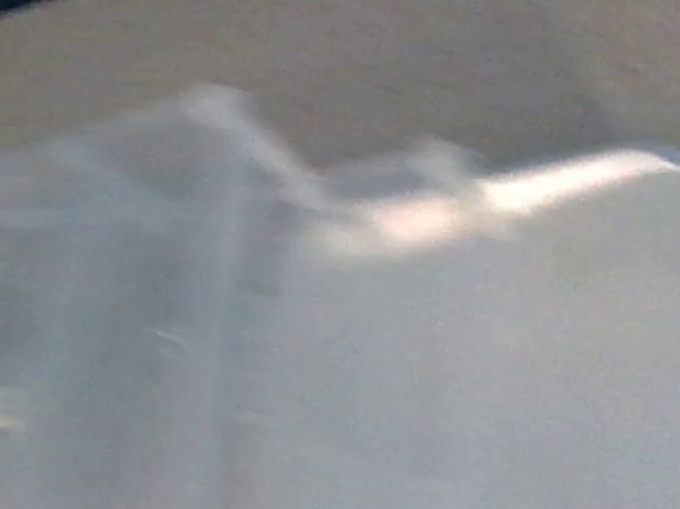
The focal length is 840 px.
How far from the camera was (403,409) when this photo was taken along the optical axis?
34.6cm

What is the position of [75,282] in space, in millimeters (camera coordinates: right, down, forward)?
(-151, 16, 468)

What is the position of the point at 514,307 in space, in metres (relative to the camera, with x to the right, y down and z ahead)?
(0.072, 0.023, 0.351)

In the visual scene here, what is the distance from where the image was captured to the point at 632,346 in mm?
325

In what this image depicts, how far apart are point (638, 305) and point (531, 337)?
0.042 metres

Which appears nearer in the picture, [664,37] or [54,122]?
[664,37]

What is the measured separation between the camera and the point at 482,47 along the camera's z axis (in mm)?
429

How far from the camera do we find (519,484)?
1.028ft

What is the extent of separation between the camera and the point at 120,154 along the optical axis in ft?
1.664

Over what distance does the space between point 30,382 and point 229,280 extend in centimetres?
13.0

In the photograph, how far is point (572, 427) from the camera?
317mm

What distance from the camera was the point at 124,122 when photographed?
1.706 ft

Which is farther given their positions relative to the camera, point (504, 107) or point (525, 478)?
point (504, 107)

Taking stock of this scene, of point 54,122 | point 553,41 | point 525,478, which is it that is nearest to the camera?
point 525,478

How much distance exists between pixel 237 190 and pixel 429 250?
12.1 centimetres

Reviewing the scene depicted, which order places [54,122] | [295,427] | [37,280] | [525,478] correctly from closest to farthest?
1. [525,478]
2. [295,427]
3. [37,280]
4. [54,122]

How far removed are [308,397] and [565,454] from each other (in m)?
0.114

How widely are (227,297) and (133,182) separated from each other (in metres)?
0.117

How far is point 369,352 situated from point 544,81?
151mm

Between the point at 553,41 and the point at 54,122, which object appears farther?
the point at 54,122

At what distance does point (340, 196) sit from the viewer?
1.370ft

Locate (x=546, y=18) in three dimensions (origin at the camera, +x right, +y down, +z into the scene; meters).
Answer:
(0.098, -0.112, 0.422)

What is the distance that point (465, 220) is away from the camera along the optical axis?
0.382m
